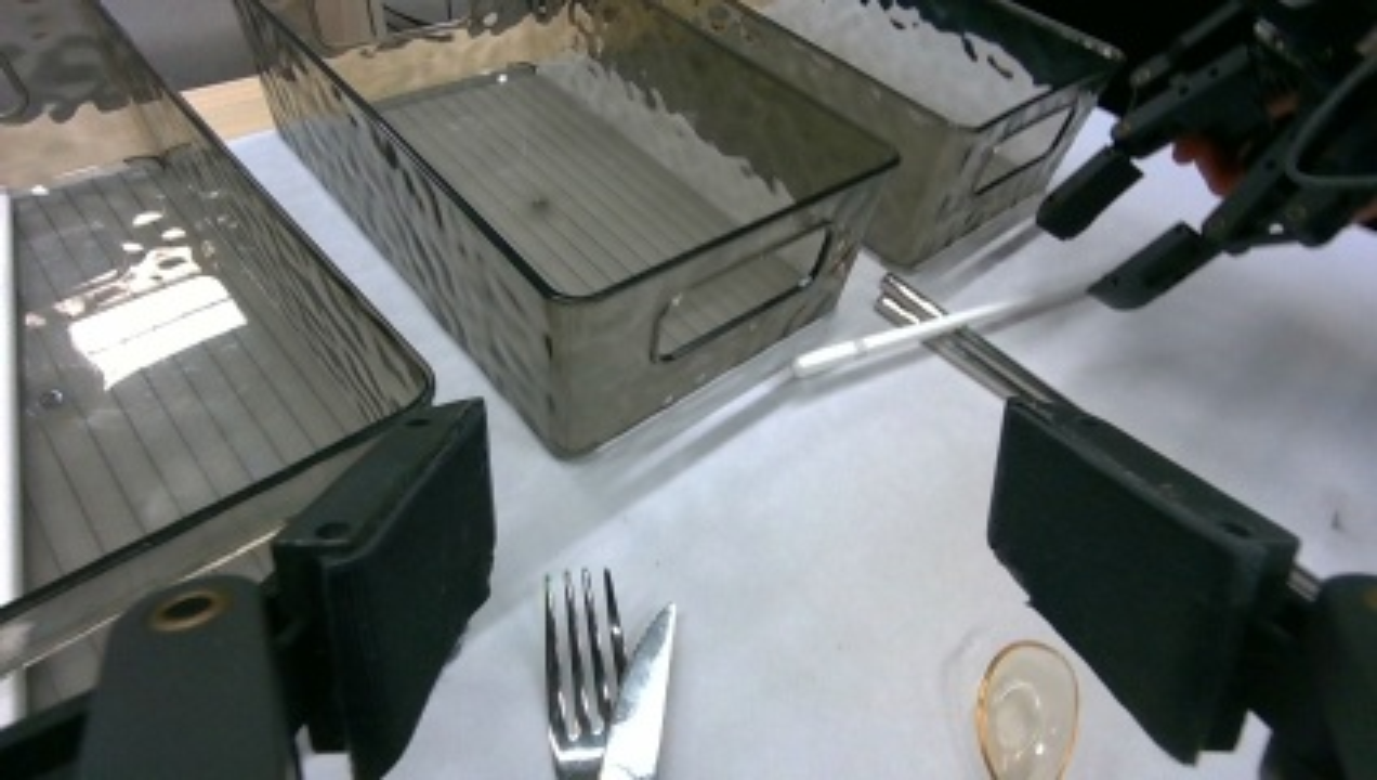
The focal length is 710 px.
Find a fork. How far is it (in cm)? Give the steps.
Location: (576, 739)
Edge pixels: (547, 674), (621, 674)
Size in pixels = 621 - 547 = 74 px
Actual size ≈ 2.1 cm
Depth = focal length × actual size / size in pixels = 710 × 2.1 / 74 = 20.1 cm
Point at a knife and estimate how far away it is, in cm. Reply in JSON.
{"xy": [638, 716], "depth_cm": 18.8}
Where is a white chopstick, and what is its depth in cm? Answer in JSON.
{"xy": [888, 342], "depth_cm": 29.2}
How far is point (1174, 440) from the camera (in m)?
0.291
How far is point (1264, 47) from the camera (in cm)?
25.2
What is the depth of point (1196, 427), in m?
0.298
